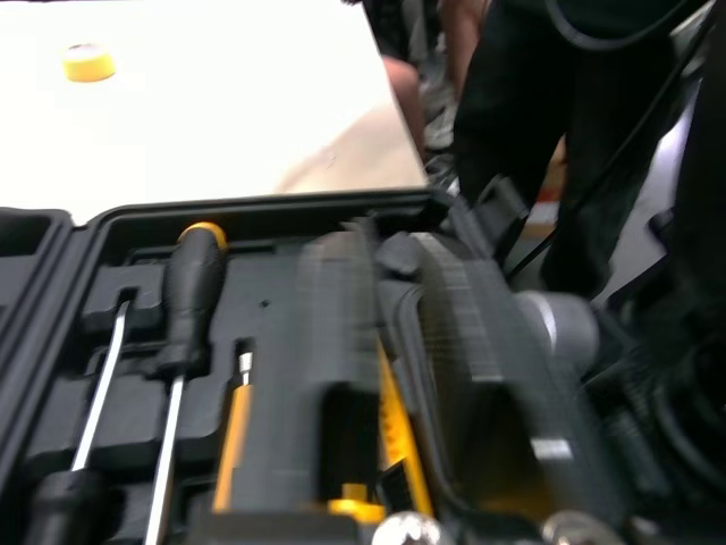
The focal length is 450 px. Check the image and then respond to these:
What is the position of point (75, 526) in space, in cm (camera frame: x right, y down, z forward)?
(-8.5, 7.6, 13.0)

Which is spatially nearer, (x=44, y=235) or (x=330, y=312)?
(x=330, y=312)

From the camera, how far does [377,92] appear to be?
1.400ft

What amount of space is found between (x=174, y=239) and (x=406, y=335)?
0.438ft

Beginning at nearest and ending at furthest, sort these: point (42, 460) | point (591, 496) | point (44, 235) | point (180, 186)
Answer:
point (591, 496)
point (42, 460)
point (44, 235)
point (180, 186)

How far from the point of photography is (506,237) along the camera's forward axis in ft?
0.702

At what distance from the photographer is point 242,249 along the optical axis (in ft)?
0.769

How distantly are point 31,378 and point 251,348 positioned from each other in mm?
79

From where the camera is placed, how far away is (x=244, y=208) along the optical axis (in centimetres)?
22.8

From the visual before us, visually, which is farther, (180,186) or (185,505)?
(180,186)

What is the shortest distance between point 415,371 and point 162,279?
123 mm

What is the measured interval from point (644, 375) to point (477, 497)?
257 millimetres

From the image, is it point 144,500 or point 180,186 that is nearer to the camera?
point 144,500

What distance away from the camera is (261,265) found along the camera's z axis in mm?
213

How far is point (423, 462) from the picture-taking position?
0.446 feet

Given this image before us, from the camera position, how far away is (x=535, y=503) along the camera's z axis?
0.064 meters

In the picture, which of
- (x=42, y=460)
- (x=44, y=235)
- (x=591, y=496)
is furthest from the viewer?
(x=44, y=235)

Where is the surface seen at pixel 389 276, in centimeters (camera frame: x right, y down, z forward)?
(1.4, 0.3, 21.3)

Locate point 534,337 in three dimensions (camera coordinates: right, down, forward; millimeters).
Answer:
(27, 10, 68)

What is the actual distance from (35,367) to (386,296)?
0.137m

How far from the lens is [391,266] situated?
0.706 feet

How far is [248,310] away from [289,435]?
139mm

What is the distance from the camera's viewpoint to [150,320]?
19.2 cm
